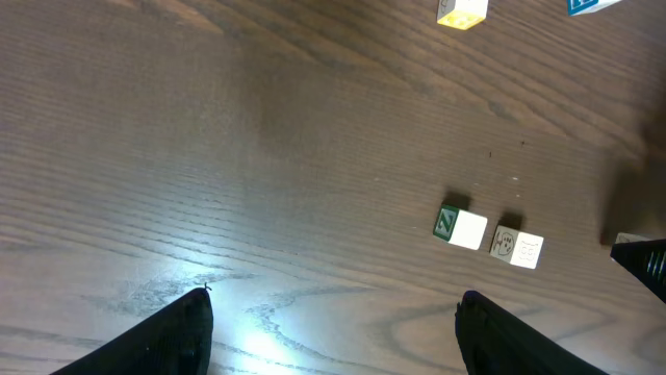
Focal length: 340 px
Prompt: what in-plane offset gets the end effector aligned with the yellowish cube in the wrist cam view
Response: 111mm to the right, 78mm up

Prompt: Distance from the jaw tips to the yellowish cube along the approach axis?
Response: 239mm

